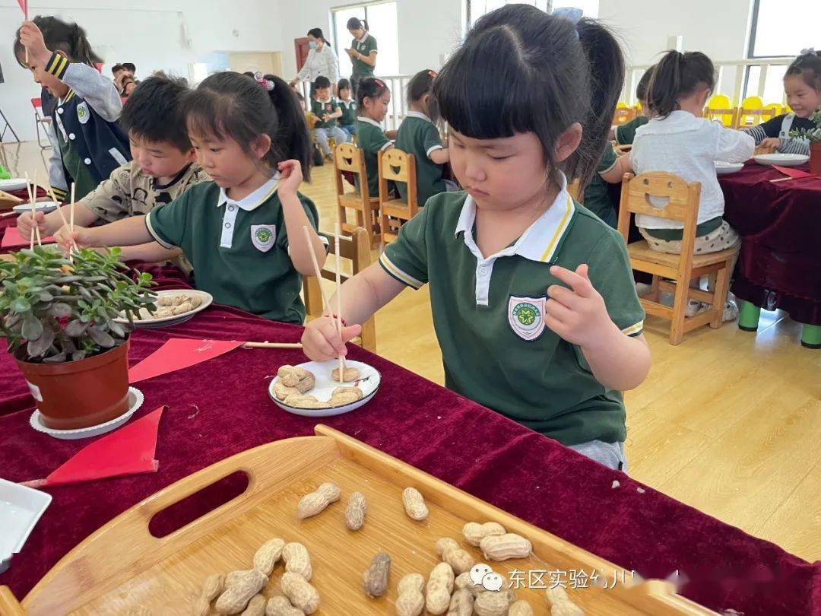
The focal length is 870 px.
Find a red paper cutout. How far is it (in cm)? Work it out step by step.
Position in the image: (111, 455)
Edges: (30, 486), (155, 435)
Apparent span = √((155 - 30)² + (486 - 435)²) = 135 px
True span ≈ 15.9 cm
Depth = focal length · true span / apparent span = 870 · 15.9 / 135 = 102.5 cm
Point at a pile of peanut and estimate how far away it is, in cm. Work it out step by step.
Position in the image: (305, 382)
Edges: (274, 384), (363, 394)
Apparent span = √((363 - 274)² + (394 - 384)²) = 90 px
True span ≈ 11.9 cm
Depth = focal length · true span / apparent span = 870 · 11.9 / 90 = 115.0 cm
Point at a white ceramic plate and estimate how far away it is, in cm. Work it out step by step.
Position in the image: (91, 429)
Edges: (38, 431), (142, 404)
Apparent span = √((142 - 38)² + (431 - 404)²) = 107 px
True span ≈ 13.4 cm
Depth = focal length · true span / apparent span = 870 · 13.4 / 107 = 109.0 cm
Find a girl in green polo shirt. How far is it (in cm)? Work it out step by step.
Position in the image: (522, 237)
Edges: (515, 4), (525, 424)
Apparent span = √((525 - 515)² + (424 - 4)²) = 420 px
True span ≈ 59.2 cm
Depth = focal length · true span / apparent span = 870 · 59.2 / 420 = 122.6 cm
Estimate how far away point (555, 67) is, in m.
1.104
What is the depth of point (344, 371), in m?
1.185
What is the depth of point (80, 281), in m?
1.047
